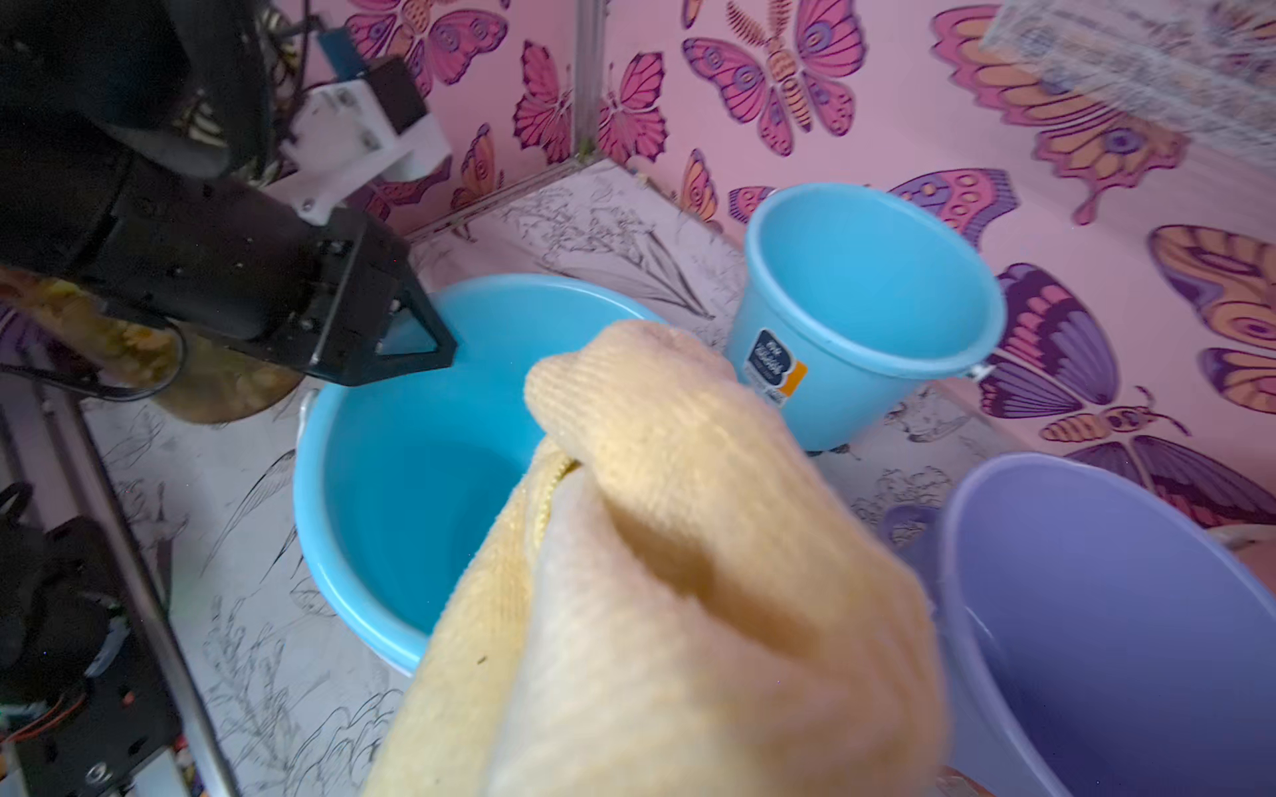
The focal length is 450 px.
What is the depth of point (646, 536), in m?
0.064
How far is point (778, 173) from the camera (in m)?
0.600
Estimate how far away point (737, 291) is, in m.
0.621
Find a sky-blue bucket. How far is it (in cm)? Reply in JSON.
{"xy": [454, 427], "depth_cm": 30.2}
